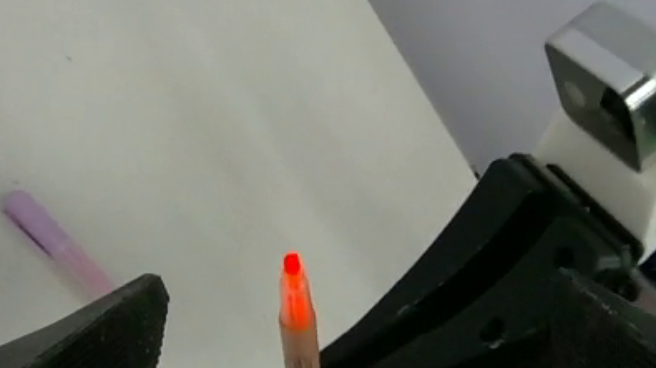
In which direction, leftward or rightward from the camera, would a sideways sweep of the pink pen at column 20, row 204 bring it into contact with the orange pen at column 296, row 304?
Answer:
rightward
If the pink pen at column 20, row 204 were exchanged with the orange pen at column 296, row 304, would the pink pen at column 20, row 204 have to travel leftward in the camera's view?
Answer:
no
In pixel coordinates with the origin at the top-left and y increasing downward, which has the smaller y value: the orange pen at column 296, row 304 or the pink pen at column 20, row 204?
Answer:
the pink pen
